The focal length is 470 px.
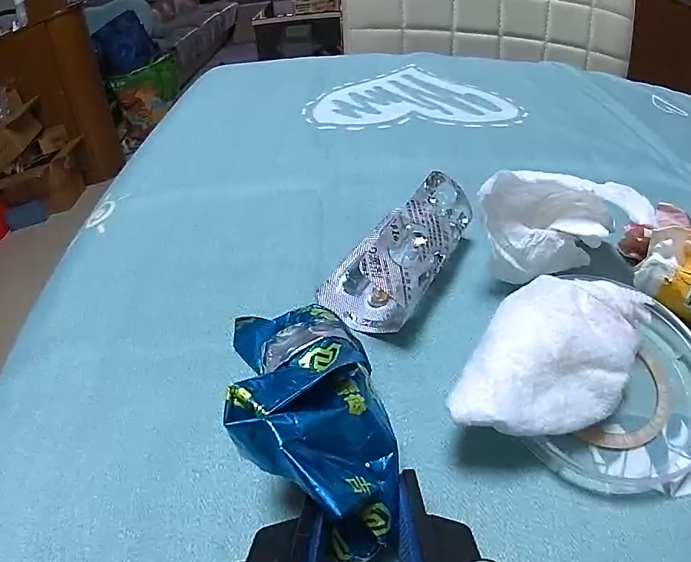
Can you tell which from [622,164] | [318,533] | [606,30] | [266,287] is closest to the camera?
[318,533]

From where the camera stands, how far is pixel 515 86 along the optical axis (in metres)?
0.383

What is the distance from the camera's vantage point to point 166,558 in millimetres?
110

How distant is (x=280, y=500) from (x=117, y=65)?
8.589 feet

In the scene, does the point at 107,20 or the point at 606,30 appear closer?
the point at 606,30

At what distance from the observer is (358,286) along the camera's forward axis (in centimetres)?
17.9

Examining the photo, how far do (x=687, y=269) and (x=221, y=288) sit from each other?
0.643 feet

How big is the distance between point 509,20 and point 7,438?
0.655 metres

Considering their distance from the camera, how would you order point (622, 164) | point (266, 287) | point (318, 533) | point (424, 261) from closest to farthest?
point (318, 533) → point (424, 261) → point (266, 287) → point (622, 164)

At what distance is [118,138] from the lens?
2.212 m

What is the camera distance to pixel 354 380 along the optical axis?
110mm

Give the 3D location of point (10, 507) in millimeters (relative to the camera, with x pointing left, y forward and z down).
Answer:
(119, 120, 72)

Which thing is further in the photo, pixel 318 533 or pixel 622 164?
pixel 622 164

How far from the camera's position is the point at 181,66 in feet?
9.168

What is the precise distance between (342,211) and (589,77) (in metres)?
0.383

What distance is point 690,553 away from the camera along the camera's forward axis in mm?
96

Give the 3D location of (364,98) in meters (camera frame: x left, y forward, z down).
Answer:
(-0.014, 0.355, -0.146)

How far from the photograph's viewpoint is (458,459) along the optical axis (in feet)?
0.426

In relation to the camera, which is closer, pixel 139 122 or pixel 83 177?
pixel 83 177

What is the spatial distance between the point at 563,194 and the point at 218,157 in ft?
0.687

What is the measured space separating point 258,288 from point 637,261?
0.577 feet

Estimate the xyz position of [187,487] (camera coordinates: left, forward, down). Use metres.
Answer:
(0.049, 0.127, 0.060)

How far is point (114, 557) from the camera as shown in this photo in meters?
0.109
